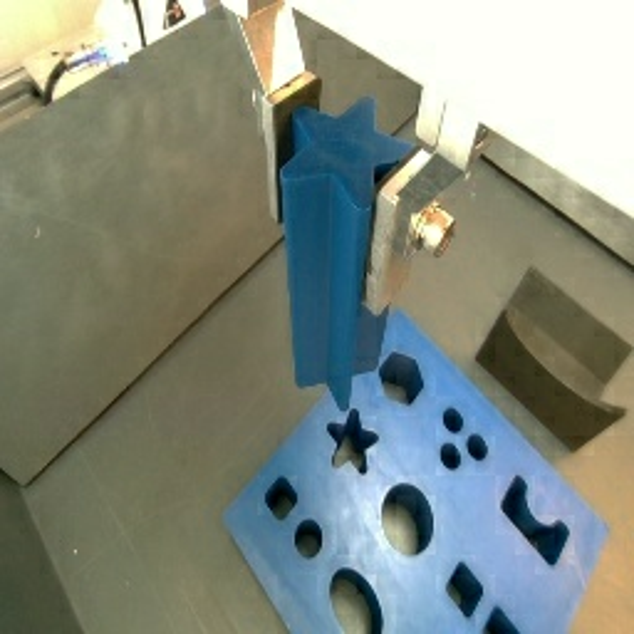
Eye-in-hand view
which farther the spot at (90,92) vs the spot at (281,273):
spot at (281,273)
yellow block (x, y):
not in this picture
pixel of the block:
(409,508)
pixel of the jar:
not in frame
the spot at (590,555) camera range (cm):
31
